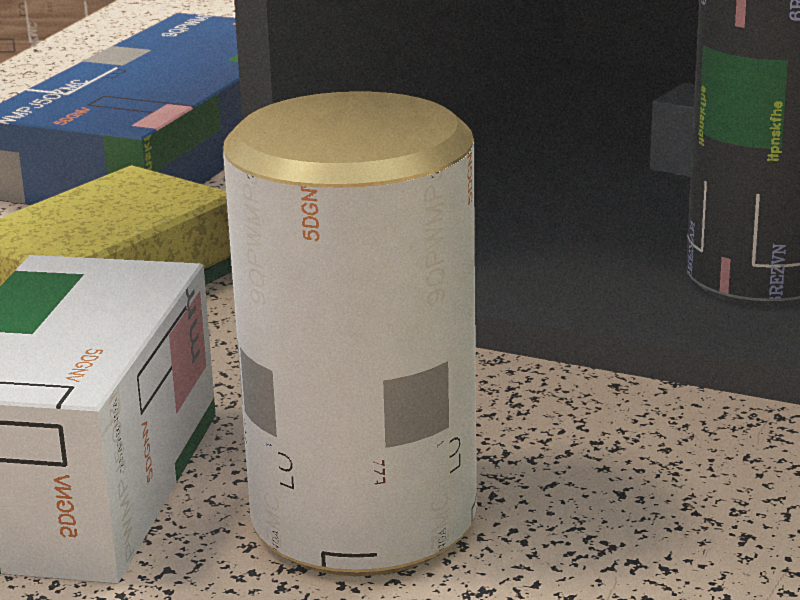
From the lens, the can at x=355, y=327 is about 431mm away.
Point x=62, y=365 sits 467mm from the camera.
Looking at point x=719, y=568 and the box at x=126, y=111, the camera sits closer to point x=719, y=568.
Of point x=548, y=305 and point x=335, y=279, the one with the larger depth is point x=548, y=305.
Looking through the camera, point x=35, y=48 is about 958mm away.
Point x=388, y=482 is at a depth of 451mm.
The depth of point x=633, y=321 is 582mm.
